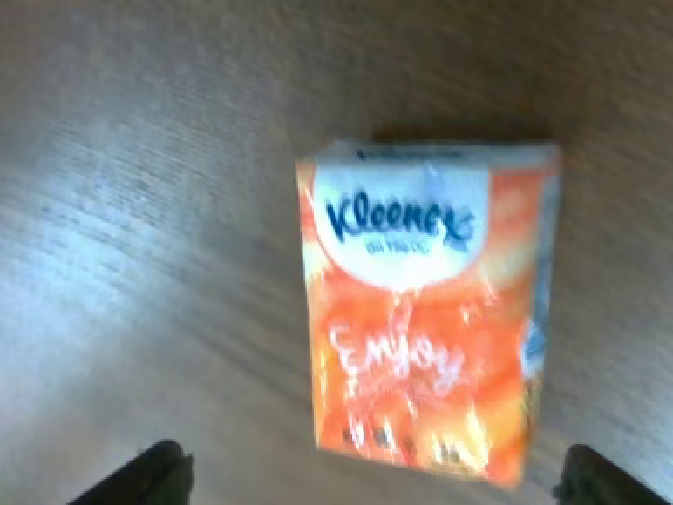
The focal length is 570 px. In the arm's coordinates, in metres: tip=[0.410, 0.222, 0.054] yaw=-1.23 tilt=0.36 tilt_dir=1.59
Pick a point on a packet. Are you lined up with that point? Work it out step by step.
Packet: pixel (429, 216)
Where the gripper would land: (420, 383)
Error right in the picture: about 0.001 m
Error up in the picture: about 0.038 m
Picture right, in the arm's axes = (cos(yaw), sin(yaw)) = (cos(-1.23), sin(-1.23)) = (0.334, -0.942)
Picture up, in the arm's axes = (-sin(yaw), cos(yaw)) = (0.942, 0.334)
Move = error right * picture right + error up * picture up = 0.001 * (0.334, -0.942) + 0.038 * (0.942, 0.334) = (0.036, 0.012) m
Goal = tip + move = (0.410, 0.222) + (0.036, 0.012) = (0.446, 0.234) m
Distance to move = sqrt(0.036^2 + 0.012^2) = 0.038 m
Lined up (within 0.02 m)? 0.038 >= 0.02, so no
